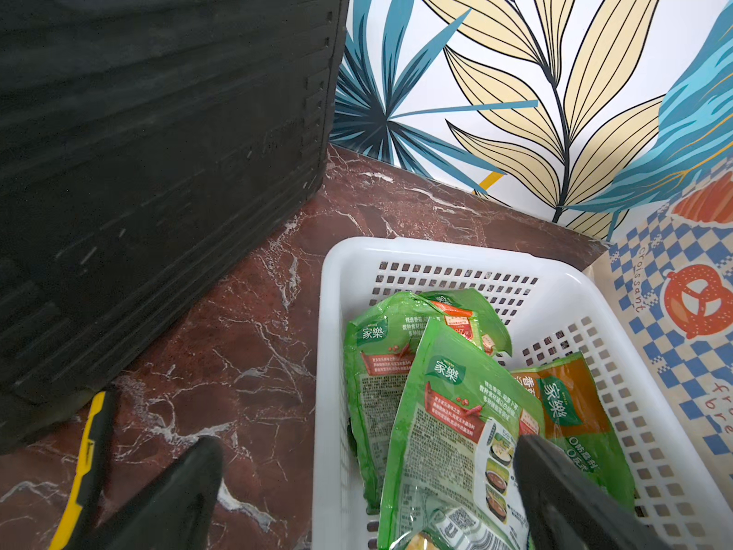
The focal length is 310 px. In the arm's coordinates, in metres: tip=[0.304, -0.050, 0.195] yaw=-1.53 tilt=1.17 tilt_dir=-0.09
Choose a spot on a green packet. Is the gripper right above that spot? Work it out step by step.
Green packet: at (452, 499)
Where the gripper would land: (322, 484)
Error right in the image ≈ 0.082 m
Error up in the image ≈ -0.003 m
Image right, in the arm's axes = (cos(yaw), sin(yaw)) = (cos(-1.53), sin(-1.53)) = (0.041, -0.999)
Image up, in the arm's axes = (-sin(yaw), cos(yaw)) = (0.999, 0.041)
Move = error right * image right + error up * image up = 0.082 * (0.041, -0.999) + (-0.003) * (0.999, 0.041) = (0.000, -0.082) m
Goal = tip + move = (0.304, -0.050) + (0.000, -0.082) = (0.304, -0.132) m
Length of the move = sqrt(0.000^2 + (-0.082)^2) = 0.082 m
Lined up (within 0.02 m)? 0.082 >= 0.02, so no
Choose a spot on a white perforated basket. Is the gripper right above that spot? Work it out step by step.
White perforated basket: at (556, 314)
Where the gripper would land: (322, 484)
Error right in the image ≈ 0.226 m
Error up in the image ≈ 0.143 m
Image right, in the arm's axes = (cos(yaw), sin(yaw)) = (cos(-1.53), sin(-1.53)) = (0.041, -0.999)
Image up, in the arm's axes = (-sin(yaw), cos(yaw)) = (0.999, 0.041)
Move = error right * image right + error up * image up = 0.226 * (0.041, -0.999) + 0.143 * (0.999, 0.041) = (0.152, -0.220) m
Goal = tip + move = (0.304, -0.050) + (0.152, -0.220) = (0.456, -0.270) m
Length of the move = sqrt(0.152^2 + (-0.220)^2) = 0.267 m
Lined up (within 0.02 m)? 0.267 >= 0.02, so no
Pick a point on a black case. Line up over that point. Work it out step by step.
Black case: at (131, 124)
Where the gripper would land: (322, 484)
Error right in the image ≈ -0.123 m
Error up in the image ≈ 0.133 m
Image right, in the arm's axes = (cos(yaw), sin(yaw)) = (cos(-1.53), sin(-1.53)) = (0.041, -0.999)
Image up, in the arm's axes = (-sin(yaw), cos(yaw)) = (0.999, 0.041)
Move = error right * image right + error up * image up = -0.123 * (0.041, -0.999) + 0.133 * (0.999, 0.041) = (0.128, 0.128) m
Goal = tip + move = (0.304, -0.050) + (0.128, 0.128) = (0.432, 0.078) m
Length of the move = sqrt(0.128^2 + 0.128^2) = 0.181 m
Already lined up (within 0.02 m)? 0.181 >= 0.02, so no
